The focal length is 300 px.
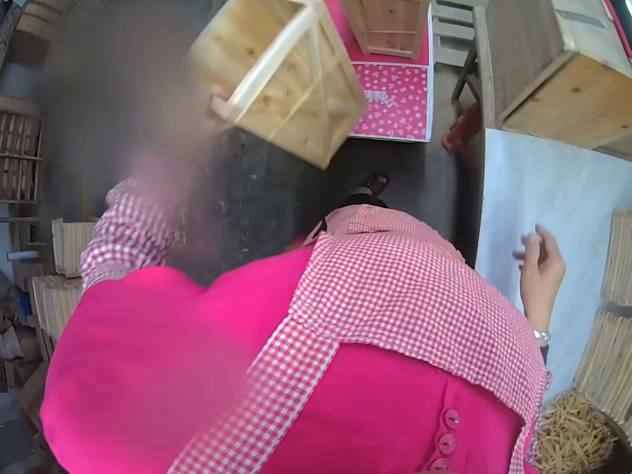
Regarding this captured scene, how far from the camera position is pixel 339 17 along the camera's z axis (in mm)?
797

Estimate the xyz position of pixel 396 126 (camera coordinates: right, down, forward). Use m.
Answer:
(0.261, -0.361, 0.889)

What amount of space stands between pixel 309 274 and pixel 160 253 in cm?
23.5

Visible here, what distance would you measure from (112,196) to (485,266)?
72.6cm

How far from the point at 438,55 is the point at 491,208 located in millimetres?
1037

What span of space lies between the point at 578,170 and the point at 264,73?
759 millimetres

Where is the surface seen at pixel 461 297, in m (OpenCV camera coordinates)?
(0.101, 0.044, 0.185)

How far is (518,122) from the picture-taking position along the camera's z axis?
1.652ft

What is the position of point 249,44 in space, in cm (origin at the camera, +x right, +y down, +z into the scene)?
(-14.6, -40.6, 51.7)

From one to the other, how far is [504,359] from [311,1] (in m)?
0.51

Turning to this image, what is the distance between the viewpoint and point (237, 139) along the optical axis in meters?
1.48

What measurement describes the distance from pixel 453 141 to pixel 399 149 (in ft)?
0.84

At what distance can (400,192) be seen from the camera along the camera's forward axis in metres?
1.28

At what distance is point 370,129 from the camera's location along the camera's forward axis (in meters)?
0.91

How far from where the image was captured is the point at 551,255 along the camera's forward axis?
31.3 cm

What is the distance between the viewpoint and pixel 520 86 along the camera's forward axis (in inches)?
15.58

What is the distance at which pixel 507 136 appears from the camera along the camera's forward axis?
21.96 inches

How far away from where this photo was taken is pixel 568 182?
0.53 metres
